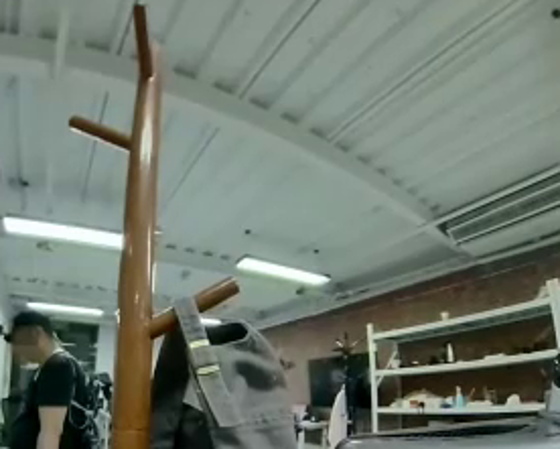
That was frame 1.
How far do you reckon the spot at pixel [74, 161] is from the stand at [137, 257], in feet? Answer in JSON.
{"value_ft": 7.5}
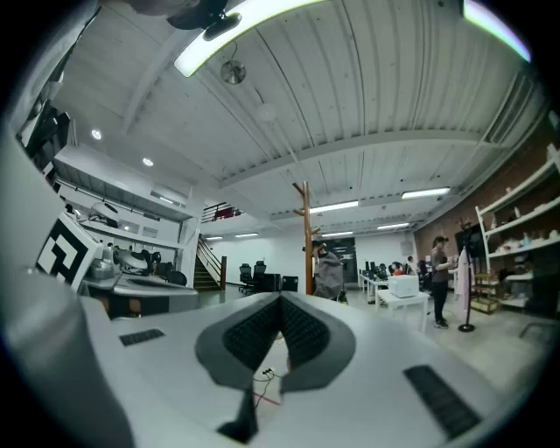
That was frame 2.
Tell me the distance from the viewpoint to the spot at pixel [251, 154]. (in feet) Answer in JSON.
{"value_ft": 6.2}
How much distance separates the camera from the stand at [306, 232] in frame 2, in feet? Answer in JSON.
{"value_ft": 2.1}
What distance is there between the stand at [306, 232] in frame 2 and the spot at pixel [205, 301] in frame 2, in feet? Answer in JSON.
{"value_ft": 12.2}
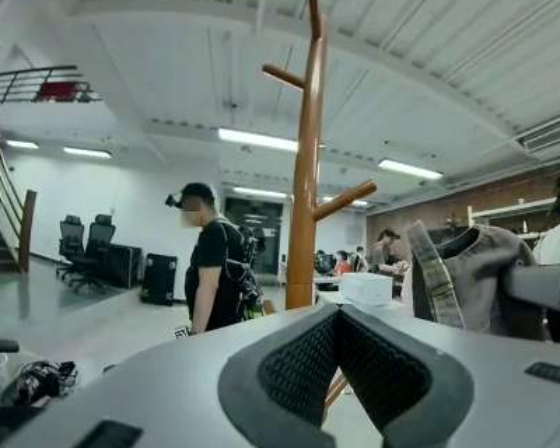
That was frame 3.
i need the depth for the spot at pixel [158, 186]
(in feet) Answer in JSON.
{"value_ft": 13.1}
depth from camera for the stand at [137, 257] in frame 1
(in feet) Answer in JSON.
{"value_ft": 0.8}
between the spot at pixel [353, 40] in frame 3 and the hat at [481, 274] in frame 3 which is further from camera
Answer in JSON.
{"value": "spot at pixel [353, 40] in frame 3"}
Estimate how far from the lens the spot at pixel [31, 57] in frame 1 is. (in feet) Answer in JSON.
{"value_ft": 3.8}
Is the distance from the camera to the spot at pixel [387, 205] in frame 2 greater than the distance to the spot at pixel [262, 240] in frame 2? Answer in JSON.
{"value": false}
